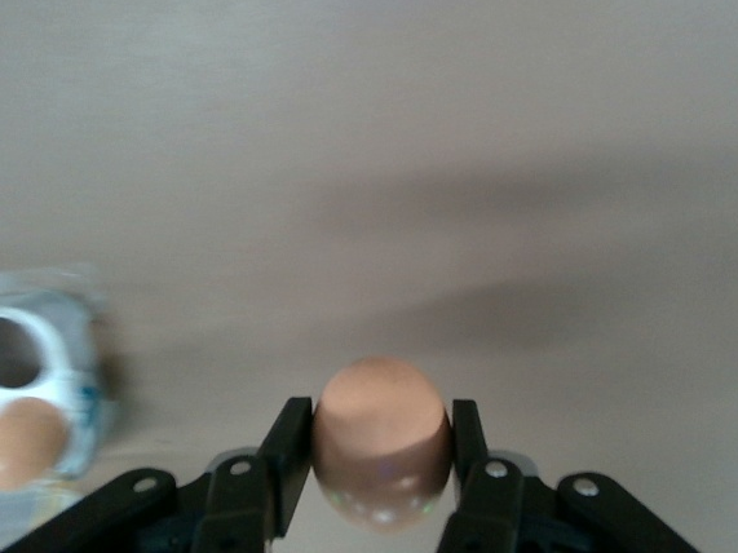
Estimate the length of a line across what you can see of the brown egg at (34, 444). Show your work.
Real size: about 3.8 cm
Edge pixels: (34, 398), (34, 478)
Size in the image = 478 - 398 = 80 px
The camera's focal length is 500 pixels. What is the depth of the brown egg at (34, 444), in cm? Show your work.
Distance from the camera = focal length * real size / size in the image = 500 * 3.8 / 80 = 23.8 cm
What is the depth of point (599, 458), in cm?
33.5
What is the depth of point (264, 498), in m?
0.107
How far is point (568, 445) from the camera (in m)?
0.331
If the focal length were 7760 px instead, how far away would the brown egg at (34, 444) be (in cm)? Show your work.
Distance from the camera = focal length * real size / size in the image = 7760 * 3.8 / 80 = 368.6 cm
